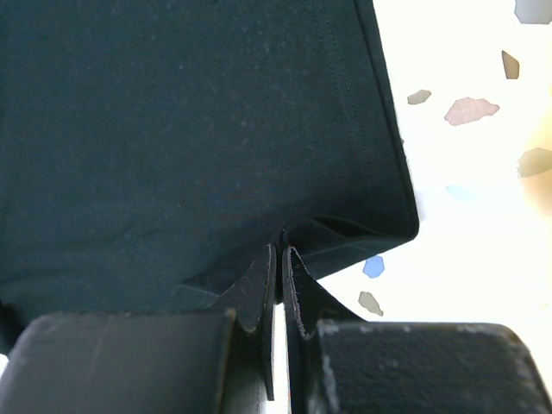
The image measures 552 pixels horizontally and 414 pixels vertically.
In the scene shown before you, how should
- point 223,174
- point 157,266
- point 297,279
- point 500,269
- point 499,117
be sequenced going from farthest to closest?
1. point 157,266
2. point 223,174
3. point 500,269
4. point 499,117
5. point 297,279

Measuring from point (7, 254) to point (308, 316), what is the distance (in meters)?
0.41

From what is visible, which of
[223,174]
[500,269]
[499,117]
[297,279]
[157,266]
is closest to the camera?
[297,279]

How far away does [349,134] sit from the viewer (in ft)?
0.57

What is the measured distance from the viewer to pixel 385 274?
195 mm

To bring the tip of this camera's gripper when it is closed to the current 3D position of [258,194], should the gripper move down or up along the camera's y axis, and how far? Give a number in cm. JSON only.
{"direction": "up", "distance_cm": 2.9}

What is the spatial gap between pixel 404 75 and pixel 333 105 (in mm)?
35

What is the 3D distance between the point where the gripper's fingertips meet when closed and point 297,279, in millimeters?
48

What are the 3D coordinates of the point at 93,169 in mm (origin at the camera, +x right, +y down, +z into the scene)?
(-143, -32, 255)

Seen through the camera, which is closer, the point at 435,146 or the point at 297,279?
the point at 297,279

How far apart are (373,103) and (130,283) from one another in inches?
9.57

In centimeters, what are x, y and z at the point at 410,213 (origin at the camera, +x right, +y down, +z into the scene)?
(6.6, 0.1, 17.5)

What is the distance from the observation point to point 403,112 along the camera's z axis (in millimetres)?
160

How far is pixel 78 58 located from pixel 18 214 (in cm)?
18.2

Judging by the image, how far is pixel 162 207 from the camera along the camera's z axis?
24.2 cm

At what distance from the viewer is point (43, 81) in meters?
0.24

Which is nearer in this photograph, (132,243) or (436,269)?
(436,269)

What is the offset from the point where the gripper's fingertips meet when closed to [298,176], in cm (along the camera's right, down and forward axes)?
(1.0, -3.8, 4.3)

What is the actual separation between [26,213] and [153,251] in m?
0.15

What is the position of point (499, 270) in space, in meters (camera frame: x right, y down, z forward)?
(0.110, 0.029, 0.170)

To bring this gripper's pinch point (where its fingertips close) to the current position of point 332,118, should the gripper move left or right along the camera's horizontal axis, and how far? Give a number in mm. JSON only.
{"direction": "right", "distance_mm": 27}

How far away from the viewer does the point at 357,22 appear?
15.3 centimetres

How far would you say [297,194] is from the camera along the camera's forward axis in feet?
0.65

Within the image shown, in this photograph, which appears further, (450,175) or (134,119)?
(134,119)

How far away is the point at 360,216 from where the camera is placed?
187mm

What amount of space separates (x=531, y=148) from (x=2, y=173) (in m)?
0.40

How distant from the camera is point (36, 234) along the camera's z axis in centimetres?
31.7
